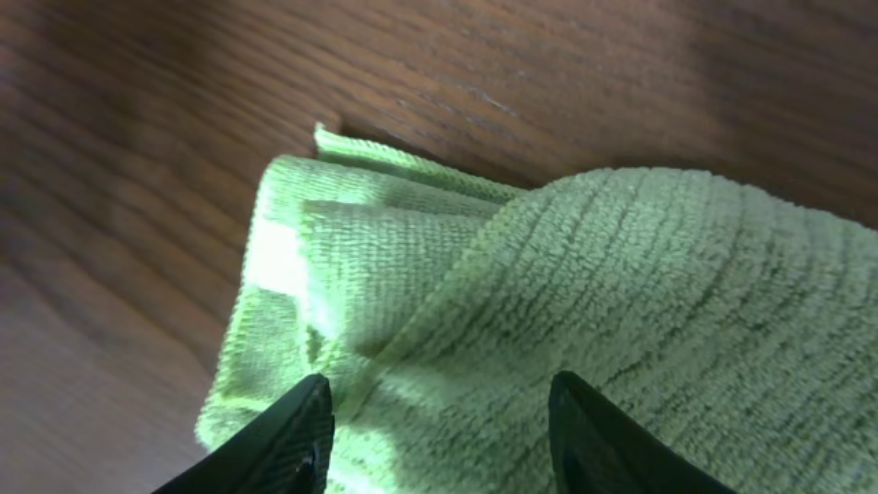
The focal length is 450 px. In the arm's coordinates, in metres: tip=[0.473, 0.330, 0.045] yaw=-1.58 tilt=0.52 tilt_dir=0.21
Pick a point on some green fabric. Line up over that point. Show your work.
Green fabric: at (441, 286)
Going straight down, the gripper lands at: (444, 386)
Error right in the picture ≈ -0.001 m
Error up in the picture ≈ 0.026 m
Picture right, in the arm's axes = (cos(yaw), sin(yaw)) = (cos(-1.58), sin(-1.58)) = (-0.009, -1.000)
Picture up, in the arm's axes = (-sin(yaw), cos(yaw)) = (1.000, -0.009)
Move = error right × picture right + error up × picture up = -0.001 × (-0.009, -1.000) + 0.026 × (1.000, -0.009) = (0.026, 0.001) m
Goal = tip + move = (0.473, 0.330) + (0.026, 0.001) = (0.499, 0.331) m
Distance to move = √(0.026² + 0.001²) = 0.026 m
Lined up already (within 0.02 m)? 0.026 ≥ 0.02, so no
